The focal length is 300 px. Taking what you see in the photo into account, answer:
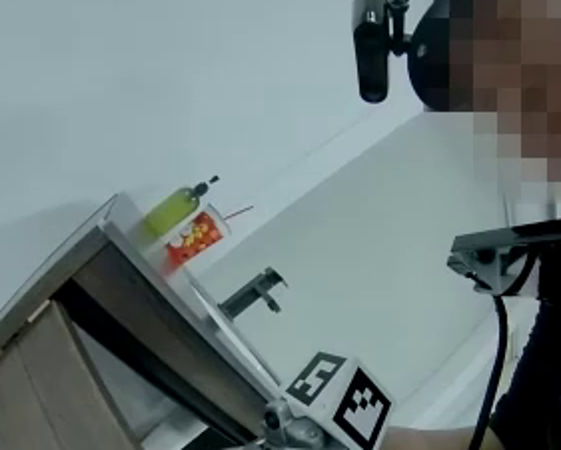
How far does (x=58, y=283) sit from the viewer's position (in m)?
0.232

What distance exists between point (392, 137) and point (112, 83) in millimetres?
1044

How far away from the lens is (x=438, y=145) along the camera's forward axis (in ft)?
4.574

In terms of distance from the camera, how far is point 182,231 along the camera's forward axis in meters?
0.663

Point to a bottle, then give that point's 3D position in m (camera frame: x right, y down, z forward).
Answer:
(168,211), at (-0.246, -0.037, 0.653)

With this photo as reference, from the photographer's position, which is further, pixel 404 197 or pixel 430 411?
pixel 430 411

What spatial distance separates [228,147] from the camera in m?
0.840

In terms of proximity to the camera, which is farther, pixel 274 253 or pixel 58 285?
pixel 274 253

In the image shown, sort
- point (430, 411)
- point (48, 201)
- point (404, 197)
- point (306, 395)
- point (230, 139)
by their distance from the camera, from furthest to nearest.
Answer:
point (430, 411)
point (404, 197)
point (230, 139)
point (48, 201)
point (306, 395)

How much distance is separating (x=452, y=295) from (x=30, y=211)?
201.7 cm

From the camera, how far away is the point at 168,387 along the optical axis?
1.015ft

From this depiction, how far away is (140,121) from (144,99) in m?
0.058

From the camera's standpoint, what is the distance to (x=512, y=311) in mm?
1897

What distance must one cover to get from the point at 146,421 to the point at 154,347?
0.666 metres

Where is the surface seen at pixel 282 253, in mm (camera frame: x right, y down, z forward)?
(8, 102, 1122)

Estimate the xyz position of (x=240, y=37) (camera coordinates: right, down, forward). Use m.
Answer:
(-0.103, -0.529, 0.813)

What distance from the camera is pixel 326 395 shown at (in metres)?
0.195

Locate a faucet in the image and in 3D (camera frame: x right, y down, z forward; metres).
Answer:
[256,291], at (-0.062, 0.169, 0.767)

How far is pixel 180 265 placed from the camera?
0.668m
